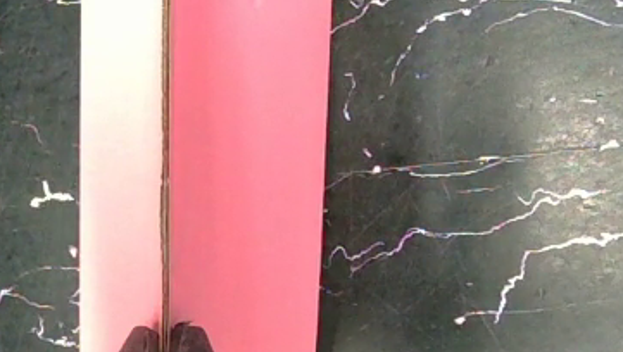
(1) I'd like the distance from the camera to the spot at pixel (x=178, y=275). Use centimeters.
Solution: 14.5cm
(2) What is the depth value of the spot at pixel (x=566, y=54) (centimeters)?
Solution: 20.6cm
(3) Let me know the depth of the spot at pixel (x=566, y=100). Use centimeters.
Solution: 20.7cm
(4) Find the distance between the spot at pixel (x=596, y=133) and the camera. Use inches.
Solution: 8.1in
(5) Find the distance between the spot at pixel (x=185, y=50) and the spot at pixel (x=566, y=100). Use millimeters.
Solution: 108mm
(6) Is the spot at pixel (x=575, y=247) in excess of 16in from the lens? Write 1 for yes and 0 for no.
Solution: 0
